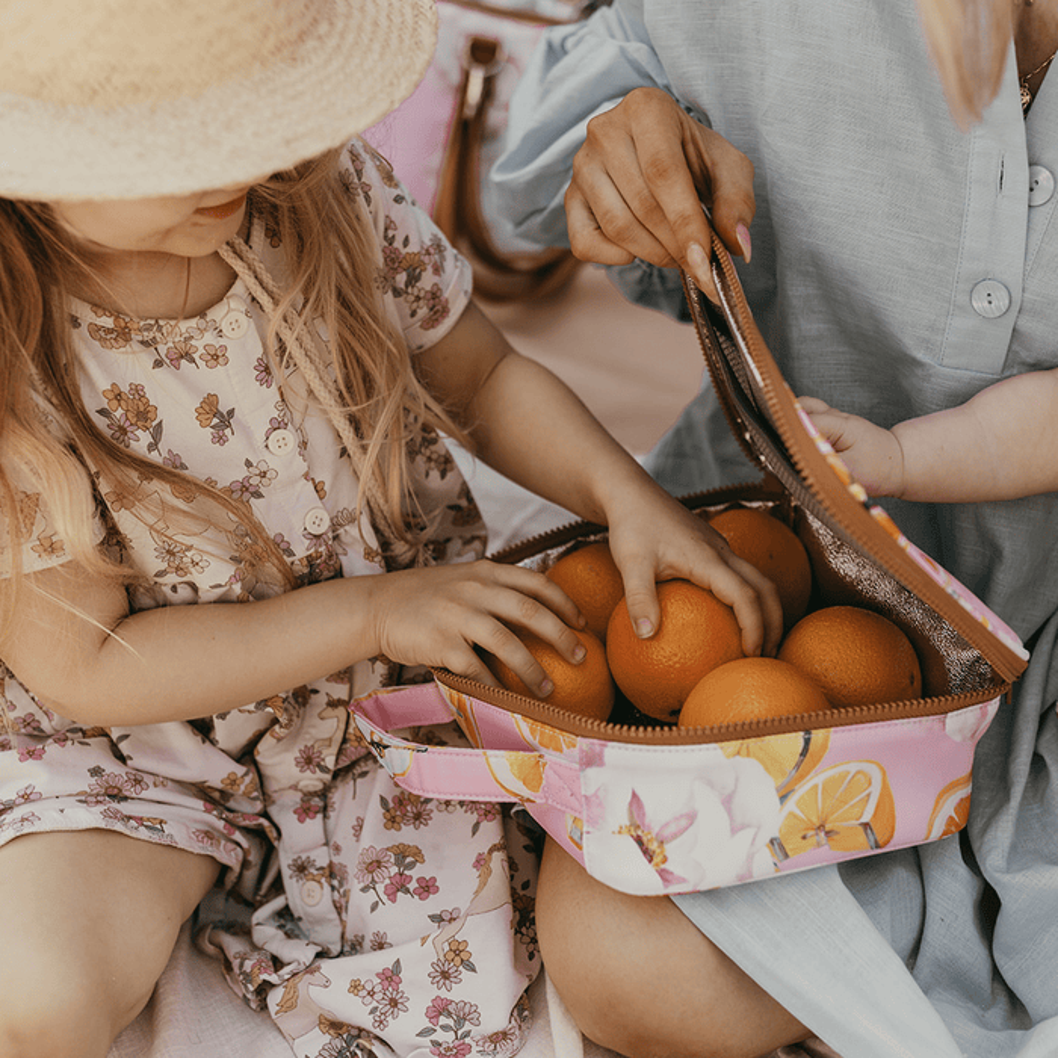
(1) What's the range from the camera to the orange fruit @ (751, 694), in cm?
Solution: 78.8
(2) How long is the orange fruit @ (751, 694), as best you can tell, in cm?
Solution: 6.6
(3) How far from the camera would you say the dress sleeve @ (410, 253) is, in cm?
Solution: 95.8
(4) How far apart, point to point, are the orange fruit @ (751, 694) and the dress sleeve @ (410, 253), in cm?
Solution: 34.3
